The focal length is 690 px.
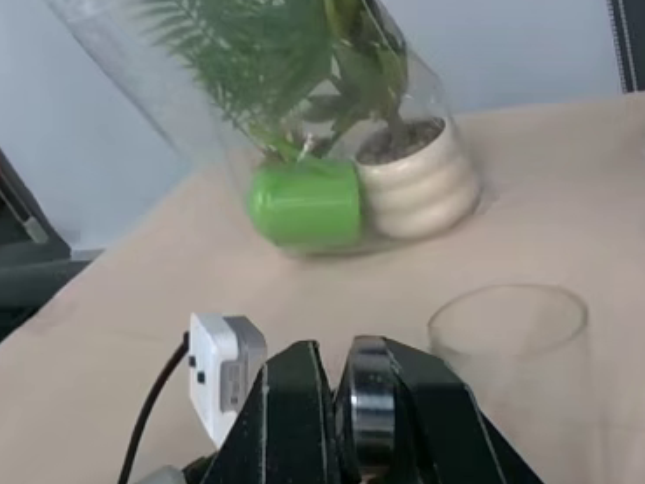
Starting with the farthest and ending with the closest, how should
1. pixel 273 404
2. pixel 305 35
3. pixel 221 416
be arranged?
pixel 305 35
pixel 221 416
pixel 273 404

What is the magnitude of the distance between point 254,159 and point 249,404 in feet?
1.61

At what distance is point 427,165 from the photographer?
552mm

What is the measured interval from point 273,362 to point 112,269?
30.11 inches

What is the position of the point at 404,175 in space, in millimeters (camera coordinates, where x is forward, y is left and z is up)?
(554, -63, 51)

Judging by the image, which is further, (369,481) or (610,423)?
(610,423)

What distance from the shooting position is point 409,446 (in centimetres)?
7.3

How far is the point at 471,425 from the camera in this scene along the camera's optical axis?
7.3 cm

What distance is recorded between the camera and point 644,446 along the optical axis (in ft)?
1.14

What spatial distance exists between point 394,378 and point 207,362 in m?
0.23

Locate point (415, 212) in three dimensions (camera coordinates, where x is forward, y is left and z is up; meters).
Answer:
(0.564, -0.073, 0.023)

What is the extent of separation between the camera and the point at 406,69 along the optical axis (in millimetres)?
529

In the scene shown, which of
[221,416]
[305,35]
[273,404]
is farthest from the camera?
[305,35]

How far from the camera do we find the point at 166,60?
491 millimetres

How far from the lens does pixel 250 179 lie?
0.57 m

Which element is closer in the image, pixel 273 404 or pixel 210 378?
pixel 273 404

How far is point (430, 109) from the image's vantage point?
55.1cm

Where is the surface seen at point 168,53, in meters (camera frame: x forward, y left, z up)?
(0.486, 0.108, 0.132)

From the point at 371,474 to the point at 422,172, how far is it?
0.49 metres

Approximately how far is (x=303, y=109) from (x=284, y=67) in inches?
1.38

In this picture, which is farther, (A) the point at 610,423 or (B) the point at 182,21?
(B) the point at 182,21

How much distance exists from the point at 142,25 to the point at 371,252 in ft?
0.85

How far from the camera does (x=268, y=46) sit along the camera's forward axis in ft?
1.60
